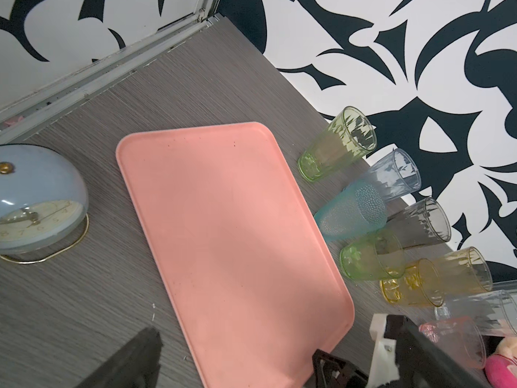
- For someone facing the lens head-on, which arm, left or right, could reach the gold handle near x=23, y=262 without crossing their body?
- right
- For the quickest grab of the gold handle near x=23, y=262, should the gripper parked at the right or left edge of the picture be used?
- left
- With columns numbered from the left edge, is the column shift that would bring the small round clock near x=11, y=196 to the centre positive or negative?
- positive
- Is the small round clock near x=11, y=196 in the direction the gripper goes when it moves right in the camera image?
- no
